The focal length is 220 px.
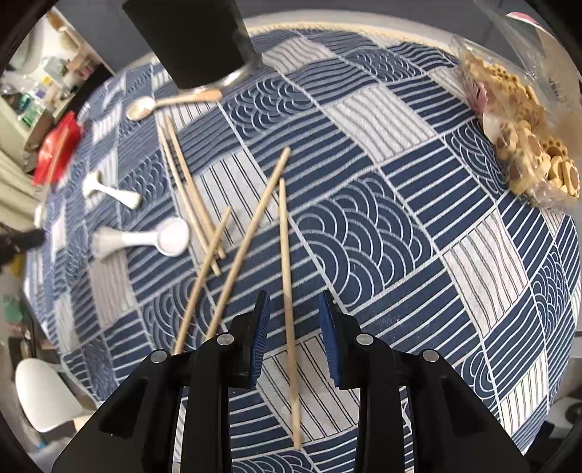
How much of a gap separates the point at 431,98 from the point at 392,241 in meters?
0.16

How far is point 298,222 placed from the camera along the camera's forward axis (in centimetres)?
14.5

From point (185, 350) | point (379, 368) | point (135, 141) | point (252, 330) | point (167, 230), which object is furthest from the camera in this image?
point (135, 141)

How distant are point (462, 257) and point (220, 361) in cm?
15.3

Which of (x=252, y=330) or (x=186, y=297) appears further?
(x=186, y=297)

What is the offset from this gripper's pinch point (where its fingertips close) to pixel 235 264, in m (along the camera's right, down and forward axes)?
(-0.037, -0.022, 0.014)

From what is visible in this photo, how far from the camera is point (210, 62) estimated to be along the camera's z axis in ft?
0.53

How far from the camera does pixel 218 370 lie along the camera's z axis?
2.42 inches

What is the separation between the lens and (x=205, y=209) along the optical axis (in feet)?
0.53

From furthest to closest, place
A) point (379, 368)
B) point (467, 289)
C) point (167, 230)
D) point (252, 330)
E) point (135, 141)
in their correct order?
point (135, 141), point (167, 230), point (467, 289), point (252, 330), point (379, 368)

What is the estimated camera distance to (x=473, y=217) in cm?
12.3

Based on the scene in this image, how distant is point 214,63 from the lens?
16.4 cm

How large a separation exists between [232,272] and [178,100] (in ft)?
0.70

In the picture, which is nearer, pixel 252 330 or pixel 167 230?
pixel 252 330

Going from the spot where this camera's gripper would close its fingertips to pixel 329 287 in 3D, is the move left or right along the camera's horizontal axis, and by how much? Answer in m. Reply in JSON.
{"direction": "right", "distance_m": 0.022}

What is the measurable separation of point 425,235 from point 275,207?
0.337 feet

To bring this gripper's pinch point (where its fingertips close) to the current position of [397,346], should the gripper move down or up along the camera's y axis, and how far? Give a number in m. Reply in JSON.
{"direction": "down", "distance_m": 0.028}

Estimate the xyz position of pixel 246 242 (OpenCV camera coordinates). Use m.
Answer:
(-0.028, 0.001, 0.146)

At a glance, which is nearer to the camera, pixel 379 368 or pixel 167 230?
pixel 379 368

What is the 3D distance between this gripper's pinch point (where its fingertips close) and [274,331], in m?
0.02

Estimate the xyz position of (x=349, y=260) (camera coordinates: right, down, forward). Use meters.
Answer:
(0.036, 0.011, 0.134)

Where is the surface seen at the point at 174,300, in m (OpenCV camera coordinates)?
(-0.086, 0.043, 0.148)

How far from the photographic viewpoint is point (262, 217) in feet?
0.49

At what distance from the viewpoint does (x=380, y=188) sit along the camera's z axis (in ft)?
0.46

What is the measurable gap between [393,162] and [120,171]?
282 mm

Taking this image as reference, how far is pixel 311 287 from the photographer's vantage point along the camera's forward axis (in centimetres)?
13.4

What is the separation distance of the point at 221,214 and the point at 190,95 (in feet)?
0.53
